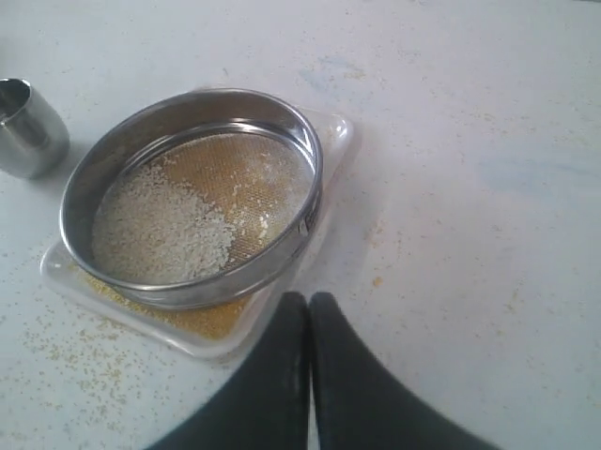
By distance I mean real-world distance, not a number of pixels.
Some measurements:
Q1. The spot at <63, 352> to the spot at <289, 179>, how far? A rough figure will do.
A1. 22 cm

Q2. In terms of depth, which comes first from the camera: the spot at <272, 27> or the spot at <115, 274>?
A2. The spot at <115, 274>

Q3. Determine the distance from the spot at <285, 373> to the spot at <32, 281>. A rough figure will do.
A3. 38 cm

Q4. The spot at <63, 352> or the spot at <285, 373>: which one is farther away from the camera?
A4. The spot at <63, 352>

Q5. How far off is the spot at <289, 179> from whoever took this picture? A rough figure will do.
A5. 41 cm

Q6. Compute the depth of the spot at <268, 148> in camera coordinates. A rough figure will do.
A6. 43 cm

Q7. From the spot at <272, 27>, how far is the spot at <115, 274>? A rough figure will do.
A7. 36 cm

